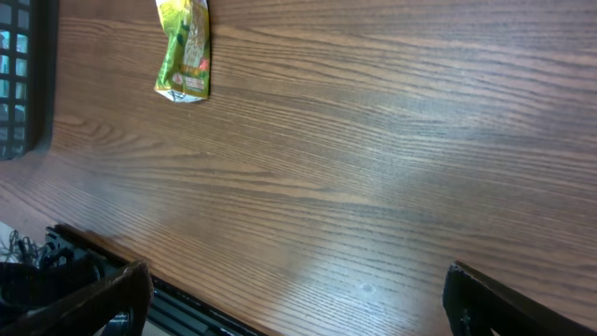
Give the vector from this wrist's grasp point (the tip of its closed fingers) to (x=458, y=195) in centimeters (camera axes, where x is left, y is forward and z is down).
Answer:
(-15.2, 18.5, -0.8)

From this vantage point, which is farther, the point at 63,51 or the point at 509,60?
the point at 63,51

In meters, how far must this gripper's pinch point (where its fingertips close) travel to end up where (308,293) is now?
0.282

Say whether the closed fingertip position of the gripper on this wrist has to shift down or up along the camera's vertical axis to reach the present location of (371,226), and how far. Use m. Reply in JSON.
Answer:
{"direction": "down", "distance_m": 0.028}

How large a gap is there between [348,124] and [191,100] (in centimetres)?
19.8

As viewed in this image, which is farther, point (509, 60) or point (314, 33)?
point (314, 33)

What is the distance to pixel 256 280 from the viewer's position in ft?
1.250

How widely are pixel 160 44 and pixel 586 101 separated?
1.551 feet

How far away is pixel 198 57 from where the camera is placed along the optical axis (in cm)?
36.6

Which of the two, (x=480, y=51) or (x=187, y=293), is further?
(x=187, y=293)

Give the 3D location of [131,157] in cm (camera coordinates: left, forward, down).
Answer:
(25.1, 46.2, -1.4)

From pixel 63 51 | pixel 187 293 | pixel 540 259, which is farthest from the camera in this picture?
pixel 63 51

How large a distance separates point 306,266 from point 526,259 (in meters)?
0.212

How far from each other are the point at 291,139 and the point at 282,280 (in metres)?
0.170

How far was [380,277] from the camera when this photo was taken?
0.316 metres

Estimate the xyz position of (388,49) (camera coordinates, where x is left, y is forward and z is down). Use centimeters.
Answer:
(-9.2, 29.7, -11.6)

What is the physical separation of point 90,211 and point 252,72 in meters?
0.386

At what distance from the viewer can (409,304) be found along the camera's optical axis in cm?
30.5

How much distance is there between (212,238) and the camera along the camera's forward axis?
40.7 centimetres

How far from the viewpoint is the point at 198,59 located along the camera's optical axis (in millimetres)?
367

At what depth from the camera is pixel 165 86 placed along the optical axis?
13.61 inches

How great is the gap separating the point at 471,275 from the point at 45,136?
69.2 cm

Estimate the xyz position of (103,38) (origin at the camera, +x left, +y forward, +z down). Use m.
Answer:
(0.302, 0.471, -0.200)

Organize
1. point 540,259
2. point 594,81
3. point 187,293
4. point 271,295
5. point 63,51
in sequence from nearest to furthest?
1. point 594,81
2. point 540,259
3. point 271,295
4. point 187,293
5. point 63,51

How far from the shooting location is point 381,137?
0.306 m

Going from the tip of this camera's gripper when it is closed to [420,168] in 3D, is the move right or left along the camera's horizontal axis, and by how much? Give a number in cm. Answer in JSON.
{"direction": "right", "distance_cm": 12.1}

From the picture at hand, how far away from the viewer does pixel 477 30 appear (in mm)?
265
